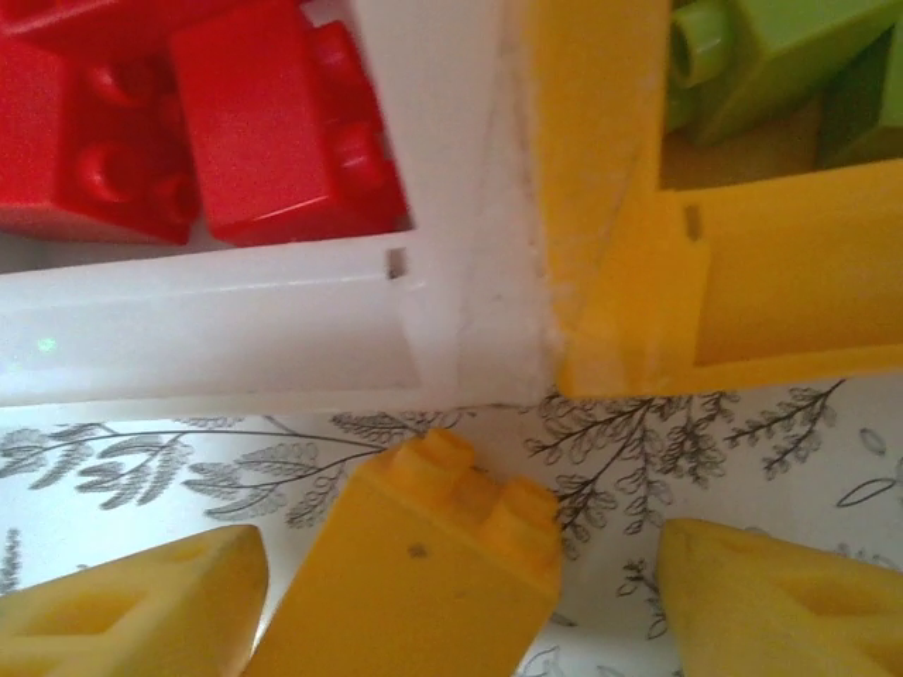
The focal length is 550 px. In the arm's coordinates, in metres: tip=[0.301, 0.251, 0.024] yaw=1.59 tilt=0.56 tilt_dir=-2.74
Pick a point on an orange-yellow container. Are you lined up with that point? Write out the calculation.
Orange-yellow container: pixel (725, 267)
Spot straight below the gripper: (462, 547)
Error right in the image ≈ 0.035 m
Error up in the image ≈ 0.038 m
Image right, in the arm's axes = (cos(yaw), sin(yaw)) = (cos(1.59), sin(1.59)) = (-0.019, 1.000)
Image up, in the arm's axes = (-sin(yaw), cos(yaw)) = (-1.000, -0.019)
Move = error right × image right + error up × image up = 0.035 × (-0.019, 1.000) + 0.038 × (-1.000, -0.019) = (-0.039, 0.034) m
New position = tip + move = (0.301, 0.251) + (-0.039, 0.034) = (0.262, 0.285) m
Distance to move = √((-0.039)² + 0.034²) = 0.052 m
Lined up (within 0.02 m)? 0.052 ≥ 0.02, so no
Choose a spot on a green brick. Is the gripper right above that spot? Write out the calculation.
Green brick: pixel (754, 57)
Spot straight below the gripper: (462, 547)
Error right in the image ≈ 0.043 m
Error up in the image ≈ 0.067 m
Image right, in the arm's axes = (cos(yaw), sin(yaw)) = (cos(1.59), sin(1.59)) = (-0.019, 1.000)
Image up, in the arm's axes = (-sin(yaw), cos(yaw)) = (-1.000, -0.019)
Move = error right × image right + error up × image up = 0.043 × (-0.019, 1.000) + 0.067 × (-1.000, -0.019) = (-0.068, 0.042) m
New position = tip + move = (0.301, 0.251) + (-0.068, 0.042) = (0.233, 0.293) m
Distance to move = √((-0.068)² + 0.042²) = 0.080 m
Lined up (within 0.02 m)? 0.080 ≥ 0.02, so no
